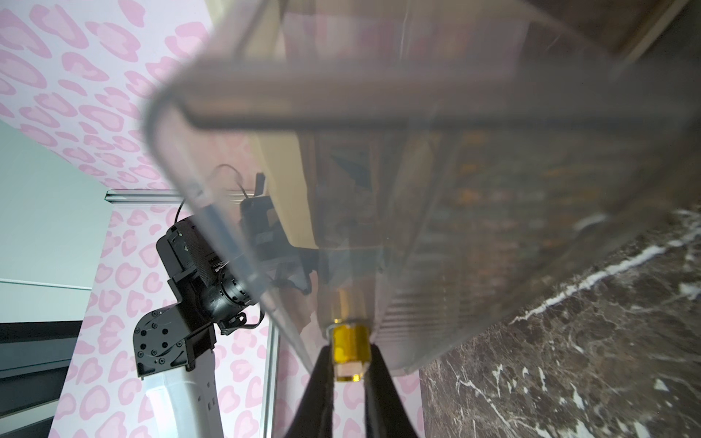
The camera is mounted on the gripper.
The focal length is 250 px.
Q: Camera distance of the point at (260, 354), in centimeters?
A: The point at (260, 354) sits about 68.9 cm away.
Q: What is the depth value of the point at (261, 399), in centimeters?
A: About 65.6 cm from the camera.
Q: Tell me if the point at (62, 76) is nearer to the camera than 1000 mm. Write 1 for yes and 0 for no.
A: 1
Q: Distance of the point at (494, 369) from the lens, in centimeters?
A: About 32.9 cm.
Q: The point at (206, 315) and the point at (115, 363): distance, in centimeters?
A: The distance is about 64.4 cm.
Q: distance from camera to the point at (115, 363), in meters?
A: Roughly 0.669 m from the viewpoint.
